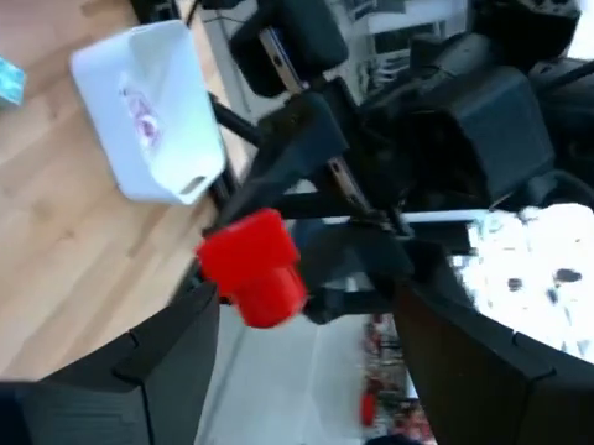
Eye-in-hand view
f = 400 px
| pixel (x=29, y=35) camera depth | 36.1 centimeters. |
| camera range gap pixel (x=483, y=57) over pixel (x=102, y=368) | 17.9 centimeters. |
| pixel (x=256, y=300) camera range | 14.1 centimeters. |
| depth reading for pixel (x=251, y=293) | 14.0 centimeters. |
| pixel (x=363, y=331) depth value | 506.3 centimeters. |
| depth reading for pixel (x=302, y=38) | 17.3 centimeters. |
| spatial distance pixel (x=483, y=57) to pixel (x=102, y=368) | 25.5 centimeters. |
